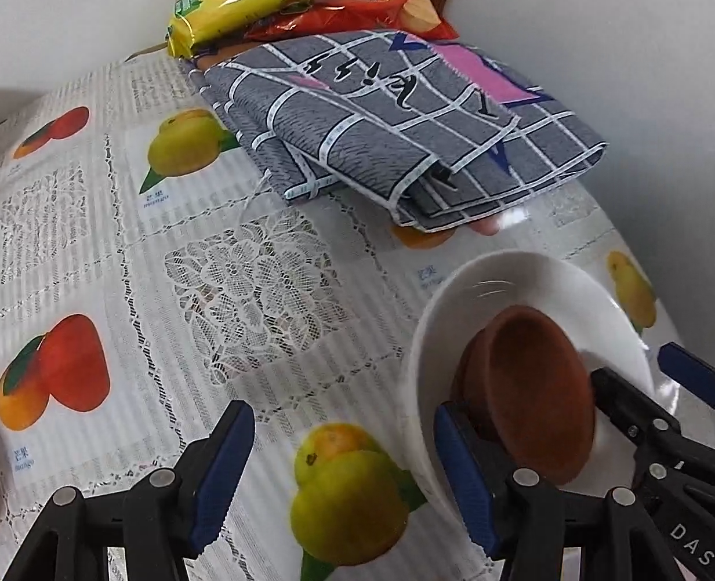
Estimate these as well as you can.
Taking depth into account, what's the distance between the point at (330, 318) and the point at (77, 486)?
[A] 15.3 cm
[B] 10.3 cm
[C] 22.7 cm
A
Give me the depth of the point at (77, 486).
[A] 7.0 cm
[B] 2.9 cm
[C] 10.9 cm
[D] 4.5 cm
C
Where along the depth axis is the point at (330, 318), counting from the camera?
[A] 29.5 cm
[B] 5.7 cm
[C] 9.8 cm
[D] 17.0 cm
D
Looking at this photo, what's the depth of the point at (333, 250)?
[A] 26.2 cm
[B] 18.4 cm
B
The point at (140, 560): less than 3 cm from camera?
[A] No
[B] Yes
A
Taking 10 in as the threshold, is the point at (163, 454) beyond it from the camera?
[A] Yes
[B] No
B
